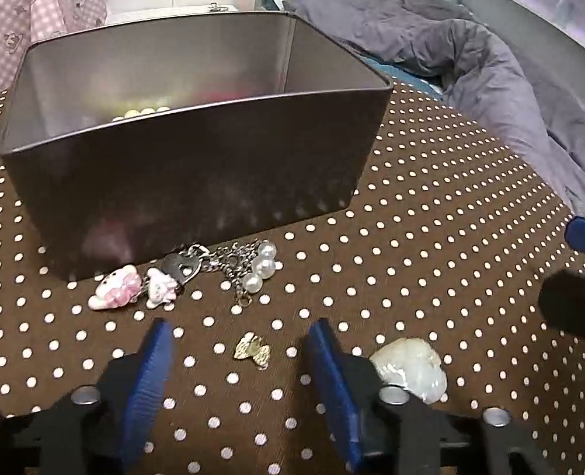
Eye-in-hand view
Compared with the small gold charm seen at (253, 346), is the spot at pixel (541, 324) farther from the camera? Yes
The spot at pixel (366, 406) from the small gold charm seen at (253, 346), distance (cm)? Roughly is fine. About 6 cm
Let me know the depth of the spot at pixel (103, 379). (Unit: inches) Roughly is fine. About 3 in
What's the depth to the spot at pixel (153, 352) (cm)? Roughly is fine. About 9 cm
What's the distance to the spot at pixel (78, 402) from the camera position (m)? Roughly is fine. About 0.06 m
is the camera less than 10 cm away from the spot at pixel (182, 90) No
